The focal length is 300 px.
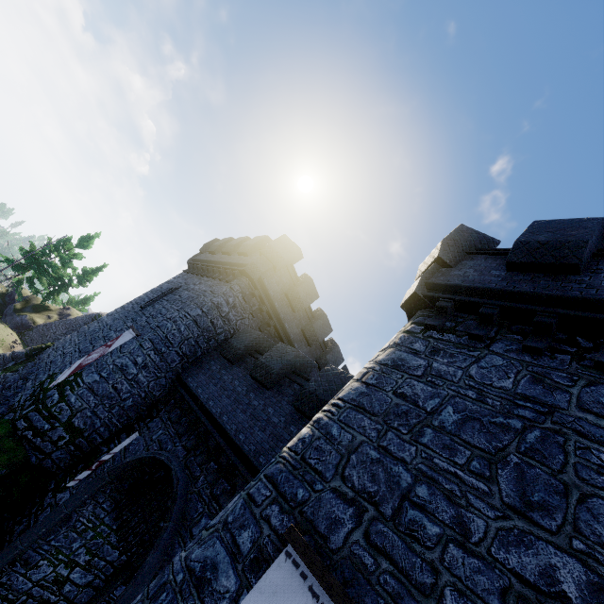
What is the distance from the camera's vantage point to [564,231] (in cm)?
689

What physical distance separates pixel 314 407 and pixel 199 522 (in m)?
4.32

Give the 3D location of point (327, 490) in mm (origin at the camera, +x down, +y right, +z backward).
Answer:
(3034, 418, -4867)

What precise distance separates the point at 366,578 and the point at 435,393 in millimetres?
3102

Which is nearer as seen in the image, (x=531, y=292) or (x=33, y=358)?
(x=531, y=292)

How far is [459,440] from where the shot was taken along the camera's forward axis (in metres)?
4.78

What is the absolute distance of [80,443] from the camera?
41.2 feet

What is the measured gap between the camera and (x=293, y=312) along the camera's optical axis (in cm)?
1767

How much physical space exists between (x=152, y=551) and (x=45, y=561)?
6039 millimetres

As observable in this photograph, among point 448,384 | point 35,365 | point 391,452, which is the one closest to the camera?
point 391,452

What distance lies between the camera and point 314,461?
17.7 ft

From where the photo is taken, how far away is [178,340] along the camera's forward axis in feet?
47.1

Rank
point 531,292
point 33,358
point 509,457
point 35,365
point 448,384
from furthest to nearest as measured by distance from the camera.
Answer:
point 33,358, point 35,365, point 531,292, point 448,384, point 509,457

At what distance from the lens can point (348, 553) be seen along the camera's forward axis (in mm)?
4043

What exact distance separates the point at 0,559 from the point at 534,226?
18.3 meters

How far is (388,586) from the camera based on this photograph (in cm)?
362

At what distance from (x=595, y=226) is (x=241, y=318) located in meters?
13.9

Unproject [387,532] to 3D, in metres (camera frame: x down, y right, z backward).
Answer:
(3.12, 1.15, -4.08)

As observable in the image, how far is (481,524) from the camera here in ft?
12.5

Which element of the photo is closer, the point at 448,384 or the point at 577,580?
the point at 577,580

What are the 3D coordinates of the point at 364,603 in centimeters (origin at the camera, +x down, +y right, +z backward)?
(356, 74, -357)

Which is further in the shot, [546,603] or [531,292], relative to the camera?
[531,292]

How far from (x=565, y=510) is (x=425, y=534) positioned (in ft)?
5.50
